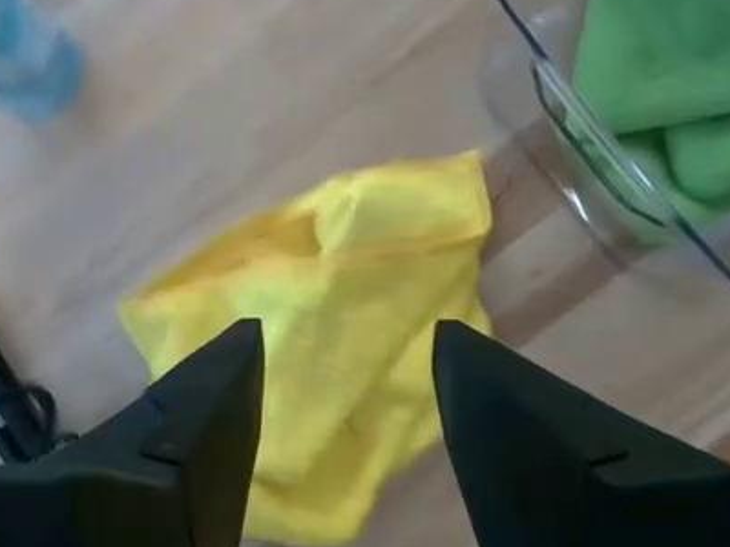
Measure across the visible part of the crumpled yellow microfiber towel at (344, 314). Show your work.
True size ≈ 13.8 cm
Endpoints: (279, 206), (426, 449)
Size in pixels = √((426 - 279)² + (449 - 206)²) = 284 px
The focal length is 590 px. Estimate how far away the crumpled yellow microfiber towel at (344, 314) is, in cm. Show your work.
Depth = focal length × true size / size in pixels = 590 × 13.8 / 284 = 28.7 cm
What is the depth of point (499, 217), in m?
0.300
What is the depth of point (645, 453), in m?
0.060
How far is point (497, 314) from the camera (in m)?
0.296
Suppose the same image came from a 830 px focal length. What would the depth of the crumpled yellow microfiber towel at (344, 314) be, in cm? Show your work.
Depth = focal length × true size / size in pixels = 830 × 13.8 / 284 = 40.3 cm
